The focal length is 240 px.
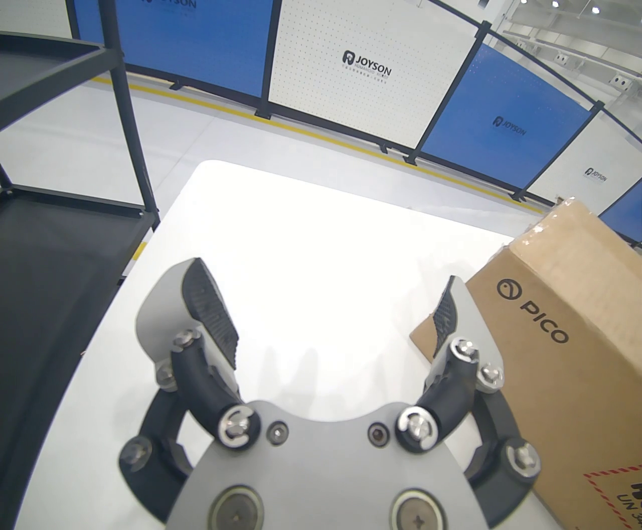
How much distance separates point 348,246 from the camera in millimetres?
381

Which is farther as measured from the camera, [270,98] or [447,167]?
[447,167]

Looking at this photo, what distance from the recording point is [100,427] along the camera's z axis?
16.9cm

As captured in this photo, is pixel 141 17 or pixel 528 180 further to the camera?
pixel 528 180

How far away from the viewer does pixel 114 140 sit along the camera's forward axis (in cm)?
131.0

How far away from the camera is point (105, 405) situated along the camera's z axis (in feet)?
0.58

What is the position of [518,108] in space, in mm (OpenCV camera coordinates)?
(1740, -1442, 2060)

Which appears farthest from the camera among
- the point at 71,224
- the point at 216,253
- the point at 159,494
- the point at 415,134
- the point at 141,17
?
the point at 415,134

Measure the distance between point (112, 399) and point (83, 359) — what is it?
0.05m

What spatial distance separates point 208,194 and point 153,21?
7.641 feet

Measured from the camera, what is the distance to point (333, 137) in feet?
7.34

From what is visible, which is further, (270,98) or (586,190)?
(586,190)

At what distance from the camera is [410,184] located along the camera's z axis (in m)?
2.12

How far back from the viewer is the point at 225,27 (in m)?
1.65

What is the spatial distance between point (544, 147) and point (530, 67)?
853 millimetres

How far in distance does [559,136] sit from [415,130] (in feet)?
4.96

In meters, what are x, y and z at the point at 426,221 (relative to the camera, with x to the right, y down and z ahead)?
(0.203, -0.090, 0.496)

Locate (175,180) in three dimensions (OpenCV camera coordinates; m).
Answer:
(-0.836, -0.459, 1.274)

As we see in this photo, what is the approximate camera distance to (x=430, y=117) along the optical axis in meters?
2.17

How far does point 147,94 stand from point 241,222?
2.30 metres

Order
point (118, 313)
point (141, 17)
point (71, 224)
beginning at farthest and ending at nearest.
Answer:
point (141, 17) → point (71, 224) → point (118, 313)

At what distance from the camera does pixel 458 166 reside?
253.0cm

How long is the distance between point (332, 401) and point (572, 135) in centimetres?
347.4
